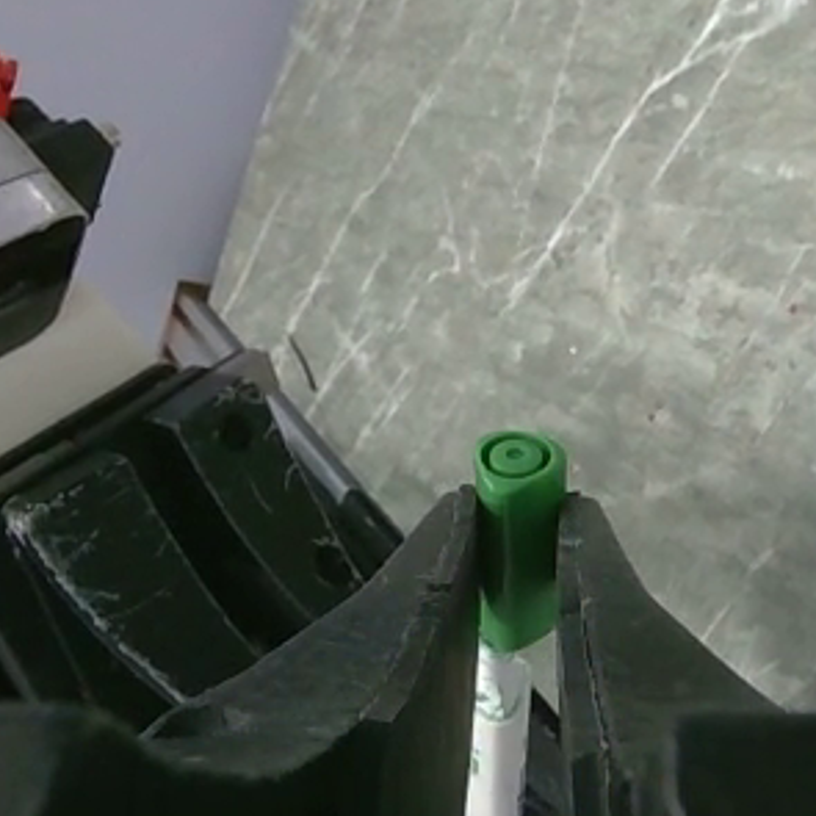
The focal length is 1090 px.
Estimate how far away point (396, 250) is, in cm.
52.5
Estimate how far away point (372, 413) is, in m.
0.523
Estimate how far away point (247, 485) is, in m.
0.208
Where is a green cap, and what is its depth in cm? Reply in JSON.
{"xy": [521, 468], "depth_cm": 13.9}
